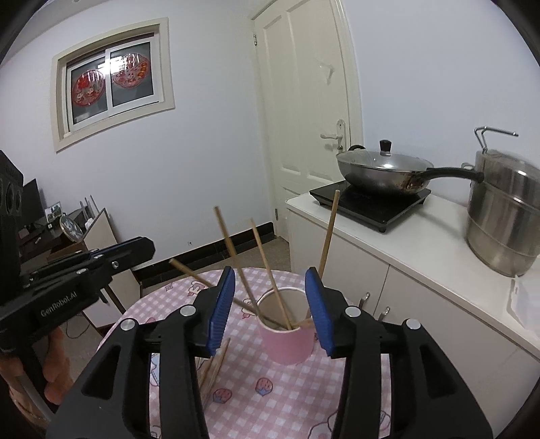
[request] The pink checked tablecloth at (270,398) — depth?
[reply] 9 inches.
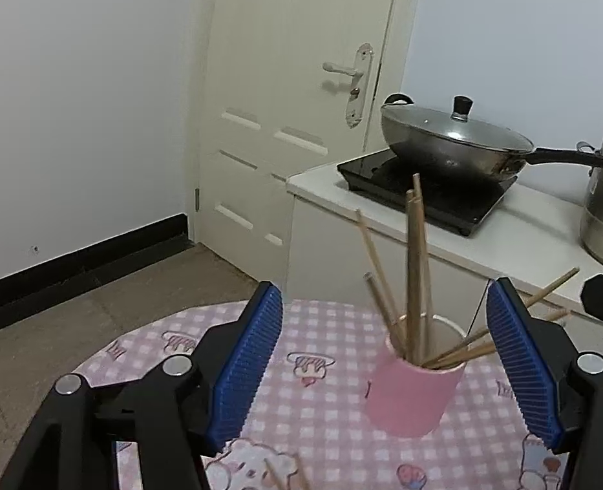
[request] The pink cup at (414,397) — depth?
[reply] 13 inches.
